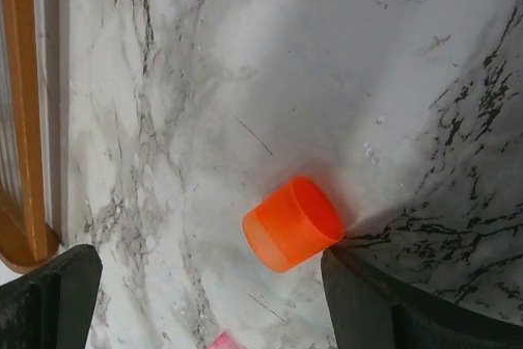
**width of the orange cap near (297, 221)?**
Maybe 3.2 centimeters.

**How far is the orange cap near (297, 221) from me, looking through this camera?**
Roughly 13.6 centimeters.

